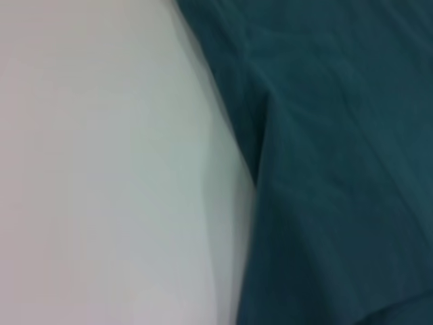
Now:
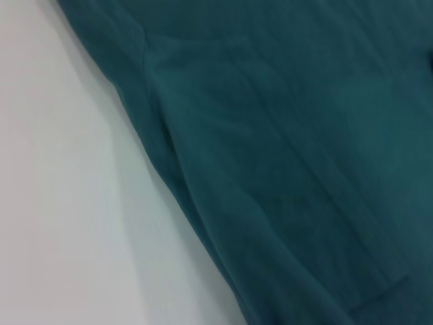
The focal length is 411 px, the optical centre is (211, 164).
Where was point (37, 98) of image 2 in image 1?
[143, 63]
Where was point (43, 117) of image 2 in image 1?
[146, 81]
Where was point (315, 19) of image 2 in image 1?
[395, 30]
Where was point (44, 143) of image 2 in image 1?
[145, 104]
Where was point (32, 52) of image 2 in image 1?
[141, 22]
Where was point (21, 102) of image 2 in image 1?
[129, 65]
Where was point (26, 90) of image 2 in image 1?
[134, 55]
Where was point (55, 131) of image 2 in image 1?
[155, 95]
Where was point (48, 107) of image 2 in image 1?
[151, 73]
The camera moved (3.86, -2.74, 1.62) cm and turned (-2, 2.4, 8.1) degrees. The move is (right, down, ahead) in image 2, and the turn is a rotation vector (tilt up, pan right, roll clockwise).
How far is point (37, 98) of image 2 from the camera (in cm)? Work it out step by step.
Same point in image 1: (143, 63)
Lens distortion: small
With the camera's turn undone = (143, 63) rotated by (2, -2.4, -8.1) degrees = (110, 59)
Shift in x = 110 - 37 = 73 px
Pixels from centre = 110 - 211 = -101 px
Depth = (focal length * move right - pixels from centre * move ahead) / shift = (411 * 3.86 - (-101) * 1.62) / 73 = (1586.46 - (-163.62)) / 73 = 1750.08 / 73 = 24.0 cm
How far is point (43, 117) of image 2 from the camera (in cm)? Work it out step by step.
Same point in image 1: (146, 81)
Lens distortion: small
With the camera's turn undone = (146, 81) rotated by (2, -2.4, -8.1) degrees = (115, 77)
Shift in x = 115 - 43 = 72 px
Pixels from centre = 115 - 211 = -96 px
Depth = (focal length * move right - pixels from centre * move ahead) / shift = (411 * 3.86 - (-96) * 1.62) / 72 = (1586.46 - (-155.52)) / 72 = 1741.98 / 72 = 24.2 cm
